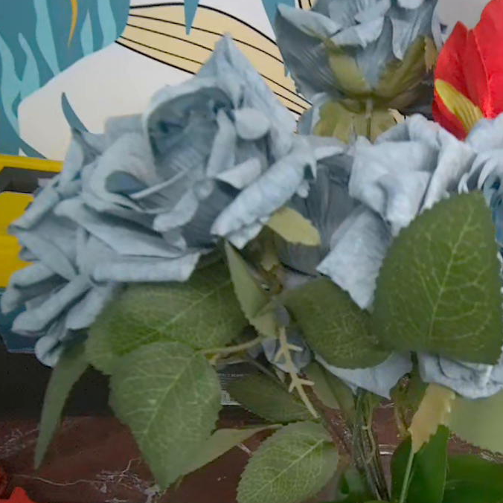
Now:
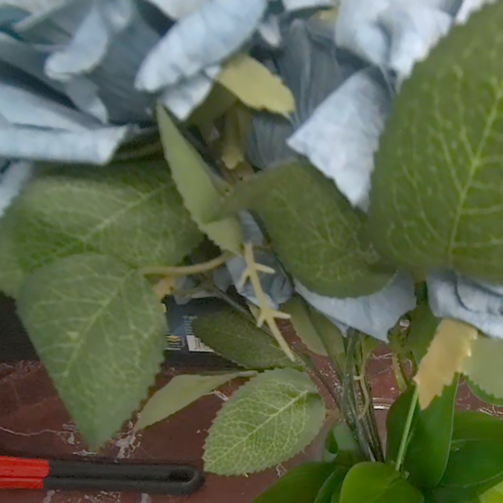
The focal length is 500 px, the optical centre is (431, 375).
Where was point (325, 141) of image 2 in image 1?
[342, 266]
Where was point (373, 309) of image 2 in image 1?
[378, 374]
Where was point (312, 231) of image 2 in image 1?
[331, 322]
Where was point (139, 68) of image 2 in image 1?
[215, 220]
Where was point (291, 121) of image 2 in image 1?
[317, 247]
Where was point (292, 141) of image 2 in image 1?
[320, 267]
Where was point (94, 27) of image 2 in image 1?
[189, 200]
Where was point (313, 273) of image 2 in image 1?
[332, 351]
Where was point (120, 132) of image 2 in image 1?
[196, 257]
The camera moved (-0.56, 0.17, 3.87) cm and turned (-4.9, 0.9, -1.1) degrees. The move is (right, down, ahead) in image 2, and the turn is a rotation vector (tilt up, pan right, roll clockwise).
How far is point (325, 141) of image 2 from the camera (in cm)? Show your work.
Same point in image 1: (342, 266)
Lens distortion: small, but non-square pixels can throw off triangulation
Depth ~ 9.4 cm
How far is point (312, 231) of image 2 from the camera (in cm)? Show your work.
Same point in image 1: (331, 322)
Lens distortion: small, but non-square pixels can throw off triangulation
Depth ~ 11.1 cm
